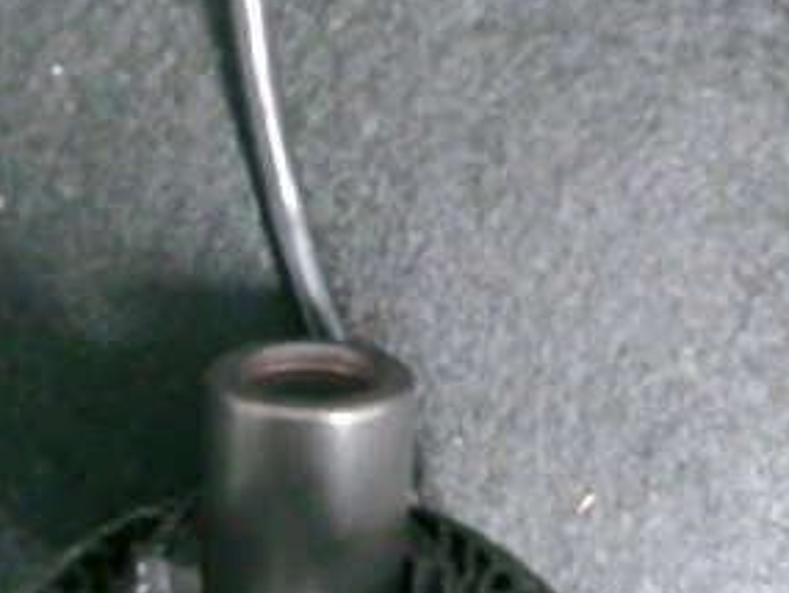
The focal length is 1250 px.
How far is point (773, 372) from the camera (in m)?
0.129
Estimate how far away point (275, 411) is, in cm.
10.3
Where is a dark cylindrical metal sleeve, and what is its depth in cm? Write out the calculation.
Position in the image: (308, 417)
Edge pixels: (206, 554), (402, 559)
Size in pixels = √((402 − 206)² + (559 − 554)²) = 196 px
Actual size ≈ 1.7 cm
Depth = focal length × actual size ÷ size in pixels = 1250 × 1.7 ÷ 196 = 10.8 cm
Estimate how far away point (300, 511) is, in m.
0.105
